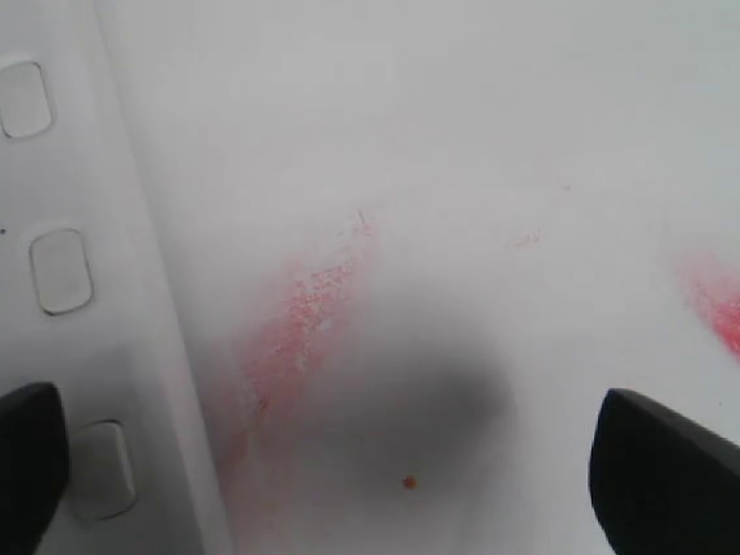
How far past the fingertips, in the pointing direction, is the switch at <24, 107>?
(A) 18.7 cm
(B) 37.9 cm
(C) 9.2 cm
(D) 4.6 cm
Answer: D
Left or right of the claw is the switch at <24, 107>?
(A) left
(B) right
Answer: A
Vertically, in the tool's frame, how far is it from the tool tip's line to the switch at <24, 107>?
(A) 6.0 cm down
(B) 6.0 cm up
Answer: B
